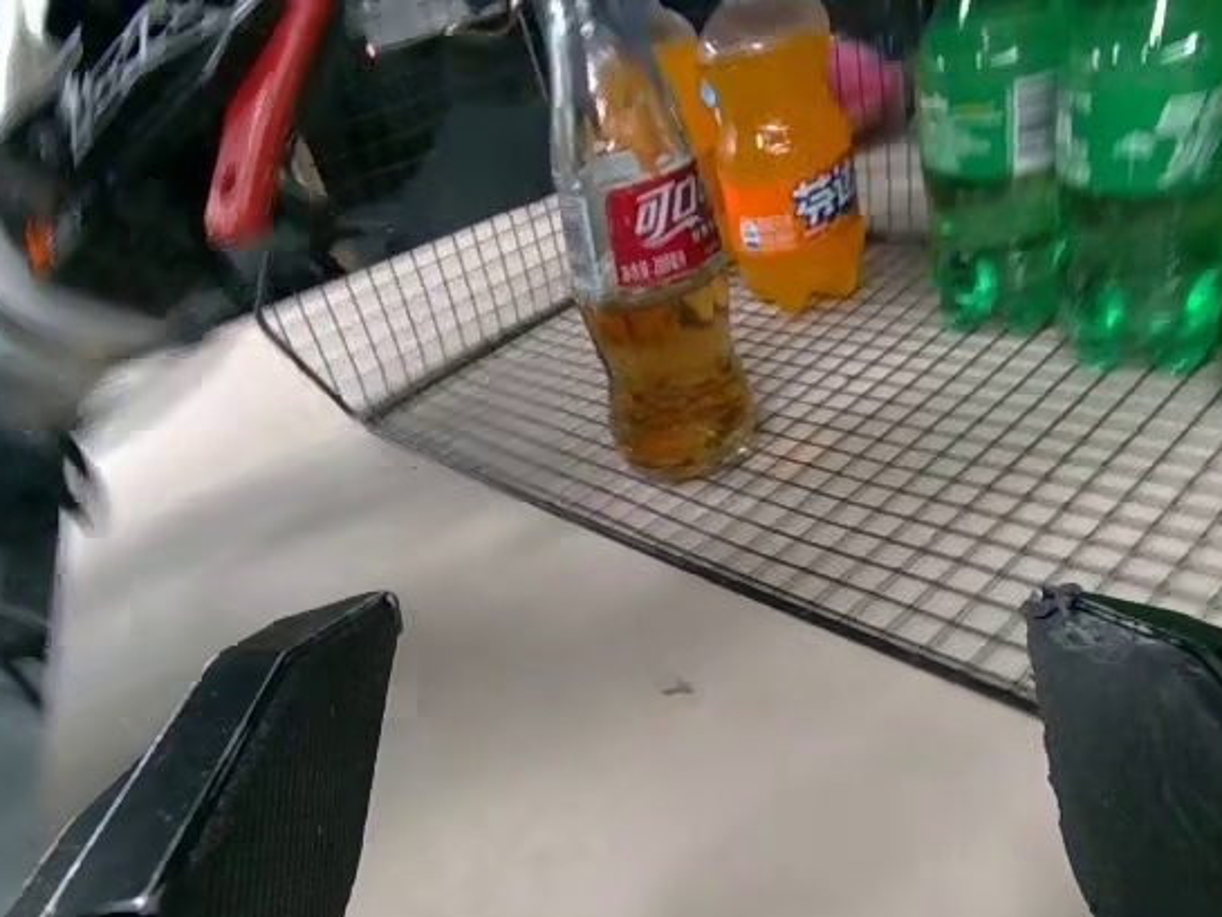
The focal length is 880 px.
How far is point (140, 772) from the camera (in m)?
0.06
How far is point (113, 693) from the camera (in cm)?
32.5
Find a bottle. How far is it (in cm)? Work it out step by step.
Location: (783, 135)
Edges: (718, 162), (849, 143)
Size in the image = √((849 − 718)² + (162 − 143)²) = 132 px
Actual size ≈ 5.7 cm
Depth = focal length × actual size ÷ size in the image = 880 × 5.7 ÷ 132 = 38.0 cm
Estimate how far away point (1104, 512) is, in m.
0.26
